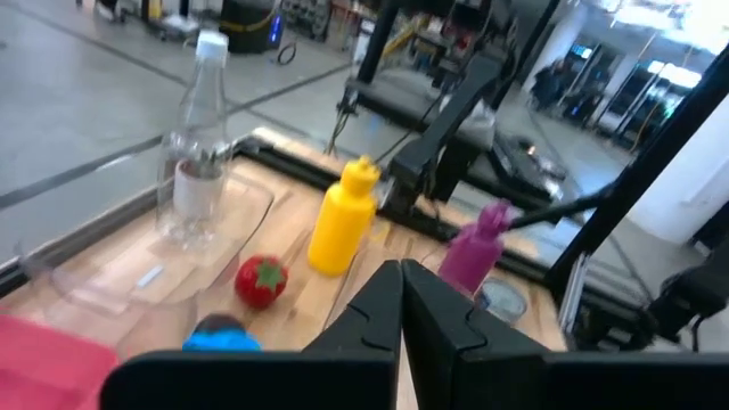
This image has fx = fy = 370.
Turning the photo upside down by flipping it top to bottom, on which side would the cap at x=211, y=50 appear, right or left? Left
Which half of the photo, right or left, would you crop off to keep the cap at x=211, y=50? Right
